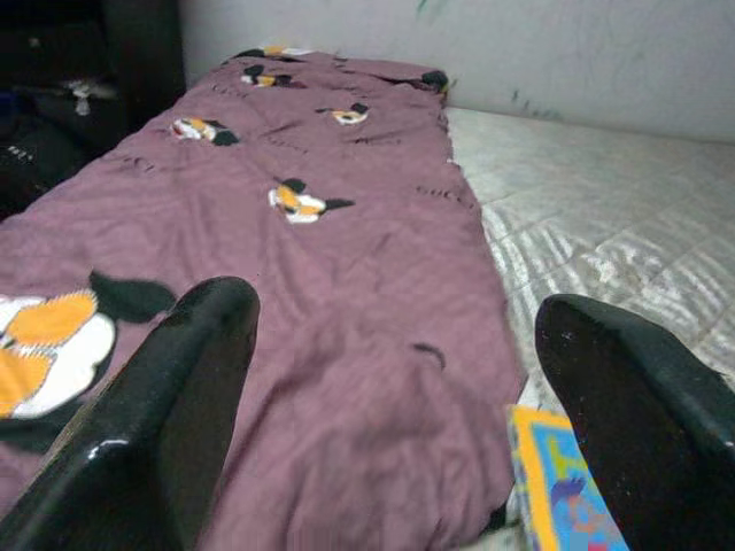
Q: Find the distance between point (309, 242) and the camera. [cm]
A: about 58.1 centimeters
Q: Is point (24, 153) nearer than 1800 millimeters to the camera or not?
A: yes
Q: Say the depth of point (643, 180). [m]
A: about 1.014 meters
